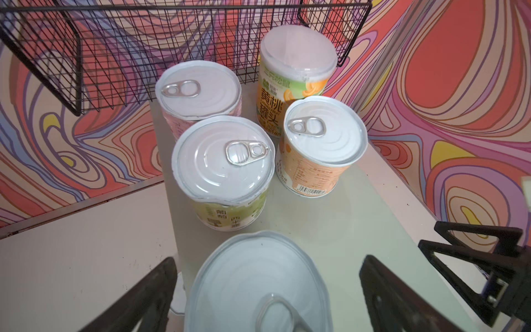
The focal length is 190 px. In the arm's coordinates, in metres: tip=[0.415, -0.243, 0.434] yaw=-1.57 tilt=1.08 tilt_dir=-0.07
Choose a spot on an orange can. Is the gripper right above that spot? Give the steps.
Orange can: pixel (321, 137)
Spot straight below the gripper: (262, 273)
Error right in the picture ≈ 0.050 m
Error up in the picture ≈ 0.095 m
Picture right, in the arm's axes = (cos(yaw), sin(yaw)) = (cos(-1.57), sin(-1.57)) = (0.001, -1.000)
Picture up, in the arm's axes = (-sin(yaw), cos(yaw)) = (1.000, 0.001)
Move = error right × picture right + error up × picture up = 0.050 × (0.001, -1.000) + 0.095 × (1.000, 0.001) = (0.095, -0.050) m
Goal = tip + move = (0.415, -0.243) + (0.095, -0.050) = (0.510, -0.293) m
Distance to move = √(0.095² + (-0.050)²) = 0.107 m
Lined up (within 0.02 m)? 0.107 ≥ 0.02, so no
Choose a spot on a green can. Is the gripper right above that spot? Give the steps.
Green can: pixel (223, 166)
Spot straight below the gripper: (262, 273)
Error right in the picture ≈ -0.030 m
Error up in the picture ≈ 0.063 m
Picture right, in the arm's axes = (cos(yaw), sin(yaw)) = (cos(-1.57), sin(-1.57)) = (0.001, -1.000)
Picture up, in the arm's axes = (-sin(yaw), cos(yaw)) = (1.000, 0.001)
Move = error right × picture right + error up × picture up = -0.030 × (0.001, -1.000) + 0.063 × (1.000, 0.001) = (0.063, 0.030) m
Goal = tip + move = (0.415, -0.243) + (0.063, 0.030) = (0.478, -0.213) m
Distance to move = √(0.063² + 0.030²) = 0.070 m
Lined up (within 0.02 m)? 0.070 ≥ 0.02, so no
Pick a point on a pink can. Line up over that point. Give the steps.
Pink can: pixel (198, 92)
Spot straight below the gripper: (262, 273)
Error right in the picture ≈ -0.061 m
Error up in the picture ≈ 0.134 m
Picture right, in the arm's axes = (cos(yaw), sin(yaw)) = (cos(-1.57), sin(-1.57)) = (0.001, -1.000)
Picture up, in the arm's axes = (-sin(yaw), cos(yaw)) = (1.000, 0.001)
Move = error right × picture right + error up × picture up = -0.061 × (0.001, -1.000) + 0.134 × (1.000, 0.001) = (0.134, 0.061) m
Goal = tip + move = (0.415, -0.243) + (0.134, 0.061) = (0.549, -0.182) m
Distance to move = √(0.134² + 0.061²) = 0.147 m
Lined up before the move (within 0.02 m)? 0.147 ≥ 0.02, so no
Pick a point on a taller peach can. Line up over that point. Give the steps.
Taller peach can: pixel (296, 57)
Spot straight below the gripper: (262, 273)
Error right in the picture ≈ 0.025 m
Error up in the picture ≈ 0.156 m
Picture right, in the arm's axes = (cos(yaw), sin(yaw)) = (cos(-1.57), sin(-1.57)) = (0.001, -1.000)
Picture up, in the arm's axes = (-sin(yaw), cos(yaw)) = (1.000, 0.001)
Move = error right × picture right + error up × picture up = 0.025 × (0.001, -1.000) + 0.156 × (1.000, 0.001) = (0.156, -0.025) m
Goal = tip + move = (0.415, -0.243) + (0.156, -0.025) = (0.571, -0.268) m
Distance to move = √(0.156² + (-0.025)²) = 0.158 m
Lined up before the move (within 0.02 m)? 0.158 ≥ 0.02, so no
